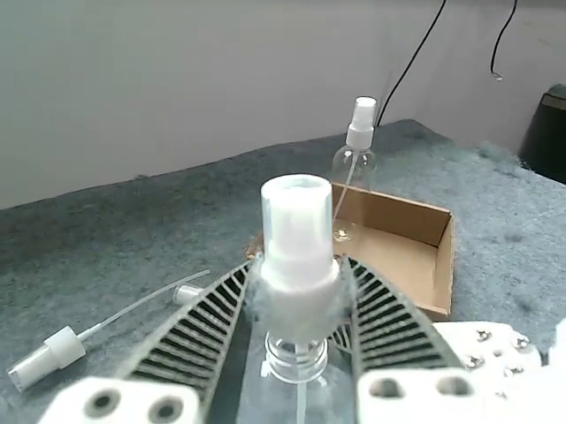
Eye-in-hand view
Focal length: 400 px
camera to point [285, 58] distance pls
Answer:
54.2 centimetres
I need to know which of point [163, 23] and point [212, 311] is farther from the camera.
Answer:
Point [163, 23]
Which is nearest the camera out of point [87, 235] and point [317, 207]?
Answer:
Point [317, 207]
What is the depth value of point [362, 210]?
Answer:
40.3 centimetres
